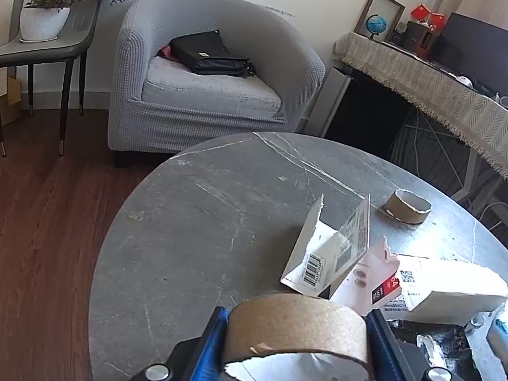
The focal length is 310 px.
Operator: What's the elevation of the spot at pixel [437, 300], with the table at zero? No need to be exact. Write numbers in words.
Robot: Forty millimetres
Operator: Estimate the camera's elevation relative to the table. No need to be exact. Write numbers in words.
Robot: One hundred thirty-seven millimetres
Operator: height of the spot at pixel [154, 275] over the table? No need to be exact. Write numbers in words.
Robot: Zero millimetres
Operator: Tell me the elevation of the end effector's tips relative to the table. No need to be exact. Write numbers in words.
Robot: Thirty-two millimetres
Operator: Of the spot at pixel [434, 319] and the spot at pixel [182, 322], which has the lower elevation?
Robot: The spot at pixel [182, 322]
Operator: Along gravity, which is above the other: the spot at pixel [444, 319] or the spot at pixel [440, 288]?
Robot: The spot at pixel [440, 288]
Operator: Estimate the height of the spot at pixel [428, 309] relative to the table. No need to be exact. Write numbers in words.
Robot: Thirty millimetres
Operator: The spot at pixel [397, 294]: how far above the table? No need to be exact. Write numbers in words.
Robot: Twenty-eight millimetres
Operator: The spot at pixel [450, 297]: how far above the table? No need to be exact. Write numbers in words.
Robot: Forty-four millimetres
